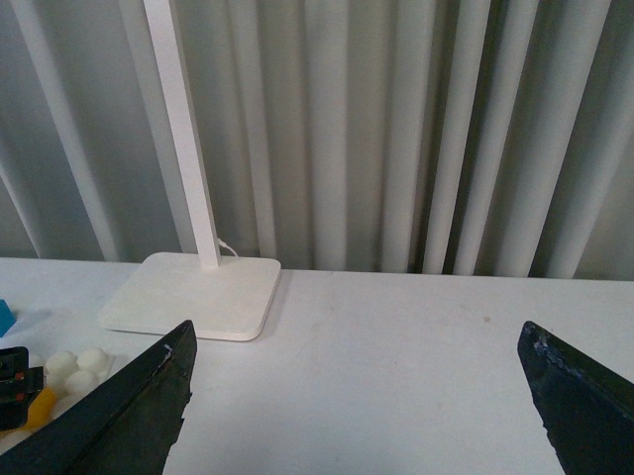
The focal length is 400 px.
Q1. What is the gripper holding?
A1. The gripper isn't holding anything; there is only empty table between its fingers.

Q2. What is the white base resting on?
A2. The white base with the upright post is on the white table.

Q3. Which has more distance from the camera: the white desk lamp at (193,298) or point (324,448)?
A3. The white desk lamp at (193,298)

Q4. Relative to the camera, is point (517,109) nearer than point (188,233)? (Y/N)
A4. Y

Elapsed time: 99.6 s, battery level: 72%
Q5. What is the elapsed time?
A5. 99.6 s

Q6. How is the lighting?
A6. Soft and fairly even

